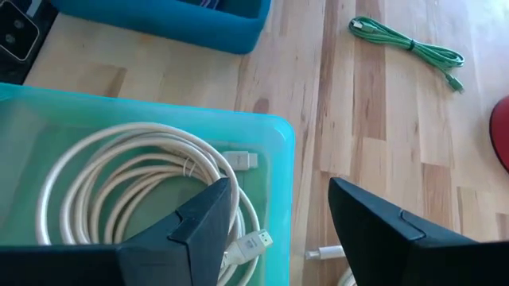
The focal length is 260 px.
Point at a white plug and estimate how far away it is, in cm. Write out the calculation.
Position in the image: (248, 247)
Edge pixels: (239, 238), (249, 259)
Apparent size = √((249 − 239)² + (259 − 238)²) = 23 px
True size ≈ 1.9 cm
Depth = focal length × true size ÷ apparent size = 260 × 1.9 ÷ 23 = 21.5 cm
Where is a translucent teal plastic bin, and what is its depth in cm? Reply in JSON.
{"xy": [48, 117], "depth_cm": 25.9}
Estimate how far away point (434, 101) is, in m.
0.33
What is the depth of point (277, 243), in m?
0.25
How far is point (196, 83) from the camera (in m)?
0.29
